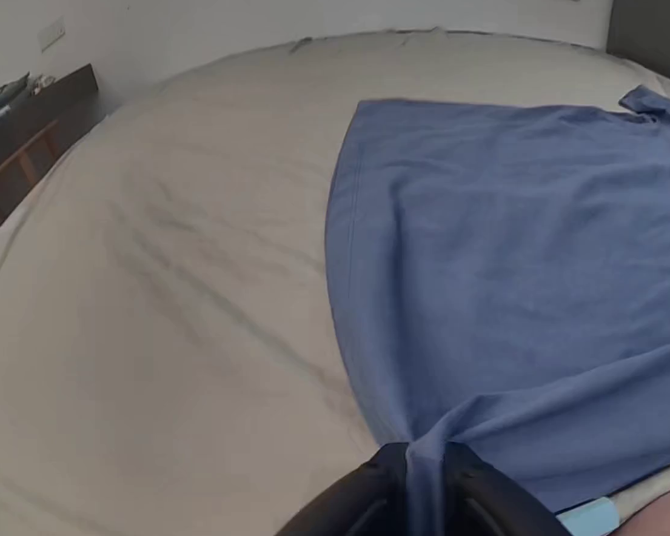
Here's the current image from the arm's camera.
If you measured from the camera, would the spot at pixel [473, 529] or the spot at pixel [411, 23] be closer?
The spot at pixel [473, 529].
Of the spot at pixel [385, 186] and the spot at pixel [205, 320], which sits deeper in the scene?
The spot at pixel [385, 186].
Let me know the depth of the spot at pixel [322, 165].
32.3 centimeters.
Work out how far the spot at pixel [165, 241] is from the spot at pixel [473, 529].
30.0 centimeters.
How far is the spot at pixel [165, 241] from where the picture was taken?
28.6 centimeters.
